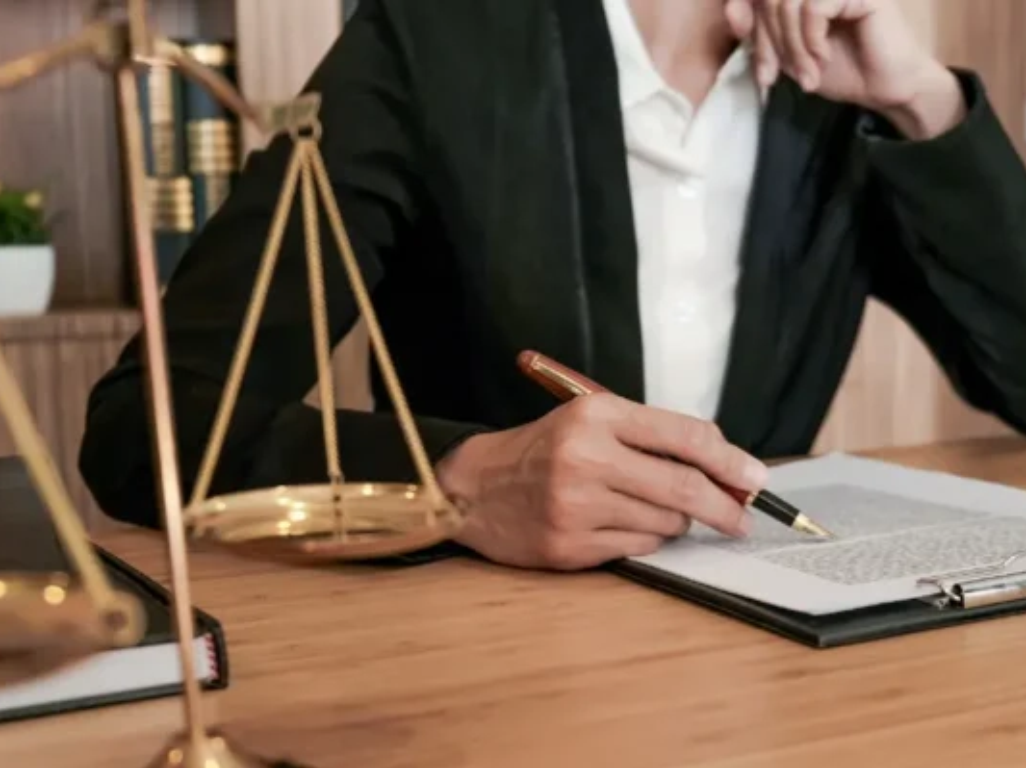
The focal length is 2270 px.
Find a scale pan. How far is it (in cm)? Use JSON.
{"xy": [326, 522], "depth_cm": 83.5}
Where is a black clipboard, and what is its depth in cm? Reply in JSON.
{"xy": [930, 613], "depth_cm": 93.5}
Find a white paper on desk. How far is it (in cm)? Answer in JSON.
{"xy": [901, 536], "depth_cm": 106.1}
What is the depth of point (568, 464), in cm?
103.0
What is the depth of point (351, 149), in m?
1.369
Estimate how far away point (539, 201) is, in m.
1.387
